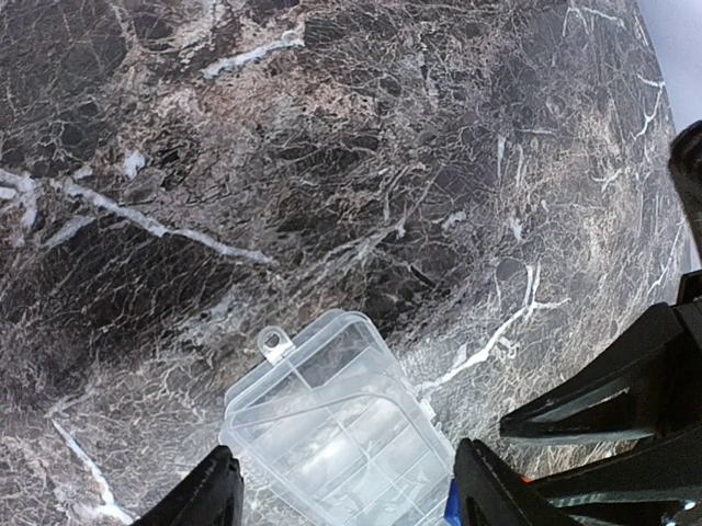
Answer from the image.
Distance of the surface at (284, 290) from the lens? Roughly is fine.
Depth: 0.14m.

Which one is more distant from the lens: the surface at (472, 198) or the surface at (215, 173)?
I'd go with the surface at (472, 198).

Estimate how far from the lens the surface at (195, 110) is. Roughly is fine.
It's about 0.12m away.

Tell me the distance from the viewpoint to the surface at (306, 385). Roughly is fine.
Approximately 0.14m.

